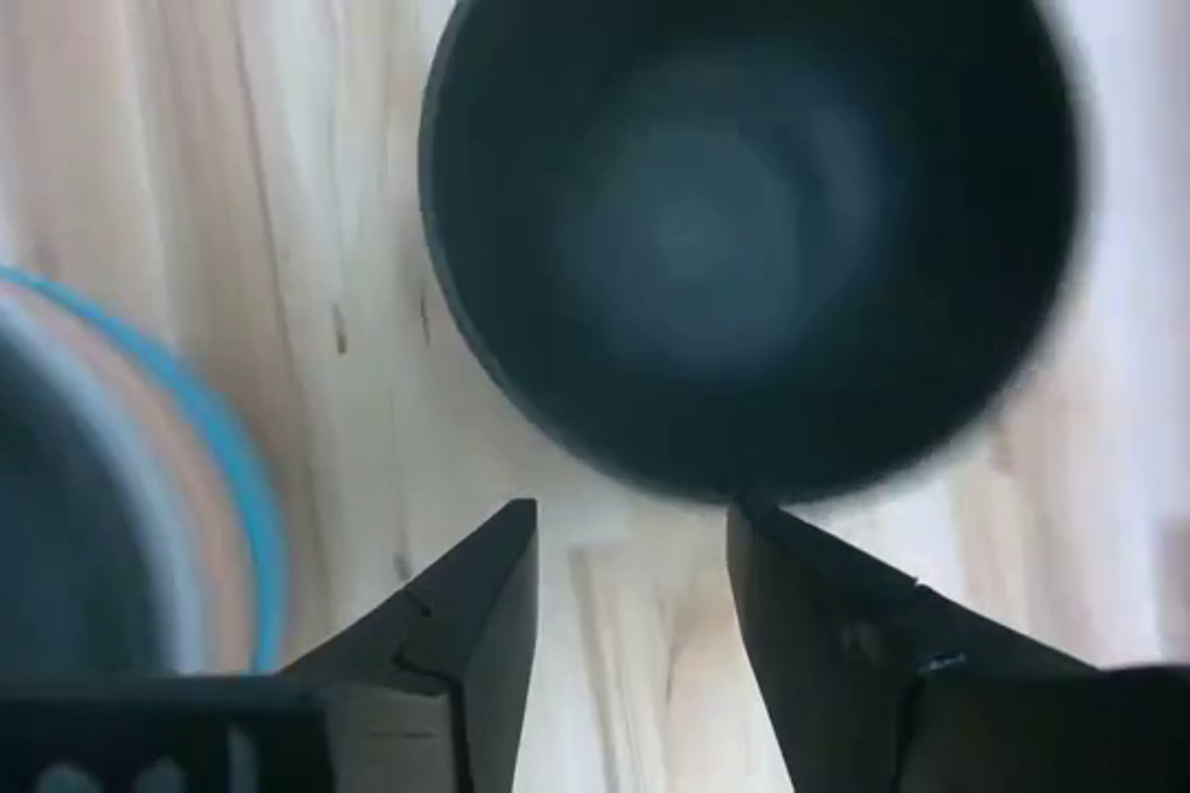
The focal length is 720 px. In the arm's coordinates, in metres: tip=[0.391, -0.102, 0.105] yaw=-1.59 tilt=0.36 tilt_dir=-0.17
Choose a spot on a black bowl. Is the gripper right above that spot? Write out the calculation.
Black bowl: pixel (750, 183)
Spot straight below the gripper: (599, 485)
Gap right in the image ≈ 0.050 m
Gap up in the image ≈ 0.083 m
Image right, in the arm's axes = (cos(yaw), sin(yaw)) = (cos(-1.59), sin(-1.59)) = (-0.019, -1.000)
Image up, in the arm's axes = (-sin(yaw), cos(yaw)) = (1.000, -0.019)
Move = gap right * image right + gap up * image up = 0.050 * (-0.019, -1.000) + 0.083 * (1.000, -0.019) = (0.082, -0.052) m
Goal = tip + move = (0.391, -0.102) + (0.082, -0.052) = (0.473, -0.154) m
Distance to move = sqrt(0.082^2 + (-0.052)^2) = 0.097 m
Lined up (within 0.02 m)? 0.097 >= 0.02, so no
